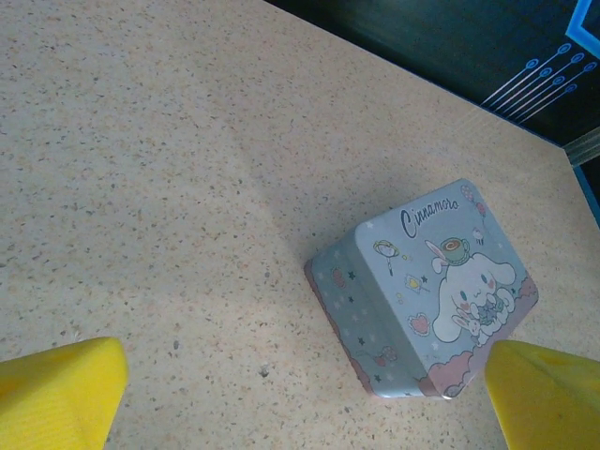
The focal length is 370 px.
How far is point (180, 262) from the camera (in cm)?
26.0
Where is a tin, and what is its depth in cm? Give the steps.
Position in the image: (427, 291)
Edges: (378, 216), (474, 376)
Span in the image = sqrt((474 - 378)^2 + (376 - 216)^2) = 187 px
Physical span: about 12.8 cm
Distance = focal length * physical span / span in the image = 370 * 12.8 / 187 = 25.3 cm
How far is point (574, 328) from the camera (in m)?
0.470
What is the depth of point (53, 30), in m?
0.288
